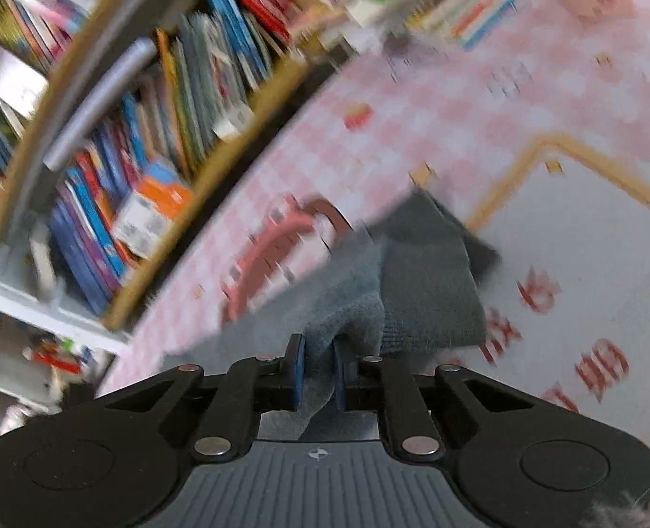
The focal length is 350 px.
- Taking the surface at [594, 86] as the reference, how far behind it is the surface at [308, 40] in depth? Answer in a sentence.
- It's 0.245 m farther away.
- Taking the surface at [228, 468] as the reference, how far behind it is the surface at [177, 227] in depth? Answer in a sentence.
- It's 0.485 m farther away.
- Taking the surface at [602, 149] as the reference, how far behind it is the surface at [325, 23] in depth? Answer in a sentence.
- It's 0.190 m farther away.
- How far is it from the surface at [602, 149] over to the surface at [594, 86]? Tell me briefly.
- approx 0.064 m
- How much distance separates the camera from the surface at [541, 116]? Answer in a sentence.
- The camera is 0.220 m from the surface at [541, 116].
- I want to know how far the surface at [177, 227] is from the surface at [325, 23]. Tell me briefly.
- Close to 0.379 m.
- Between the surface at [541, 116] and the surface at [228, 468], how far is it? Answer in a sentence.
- It's about 0.291 m.
